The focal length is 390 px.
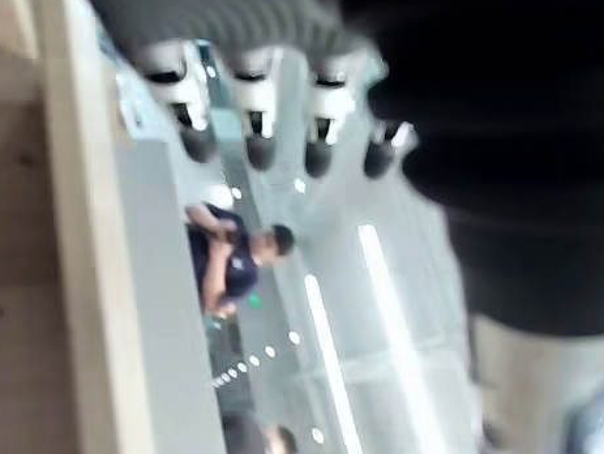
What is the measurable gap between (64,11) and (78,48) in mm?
16

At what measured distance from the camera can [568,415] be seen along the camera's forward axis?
4.89 inches

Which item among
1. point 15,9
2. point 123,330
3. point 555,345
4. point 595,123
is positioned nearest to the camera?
point 595,123

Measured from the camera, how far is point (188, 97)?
0.149 m

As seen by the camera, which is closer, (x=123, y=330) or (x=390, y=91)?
(x=390, y=91)

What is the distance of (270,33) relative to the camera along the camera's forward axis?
68mm

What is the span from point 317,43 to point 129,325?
0.459 ft

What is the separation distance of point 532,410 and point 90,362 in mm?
158

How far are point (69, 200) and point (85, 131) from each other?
0.104ft

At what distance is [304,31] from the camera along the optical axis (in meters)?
0.067

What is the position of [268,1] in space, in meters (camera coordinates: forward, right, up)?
(0.063, -0.005, 0.034)

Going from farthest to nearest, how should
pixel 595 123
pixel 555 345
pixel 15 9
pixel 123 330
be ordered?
pixel 15 9
pixel 123 330
pixel 555 345
pixel 595 123

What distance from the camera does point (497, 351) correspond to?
0.111 m

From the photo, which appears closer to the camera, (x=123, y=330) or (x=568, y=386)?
(x=568, y=386)

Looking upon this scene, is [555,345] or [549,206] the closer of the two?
[549,206]

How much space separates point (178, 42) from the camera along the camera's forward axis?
0.079 metres

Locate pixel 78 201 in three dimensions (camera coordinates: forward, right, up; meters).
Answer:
(0.167, -0.092, 0.010)

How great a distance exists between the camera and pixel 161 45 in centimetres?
7.9

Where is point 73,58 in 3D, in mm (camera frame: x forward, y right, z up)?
(186, -103, 75)

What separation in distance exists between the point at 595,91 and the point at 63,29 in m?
0.212

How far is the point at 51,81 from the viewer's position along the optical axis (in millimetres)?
183

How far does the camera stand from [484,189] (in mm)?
59
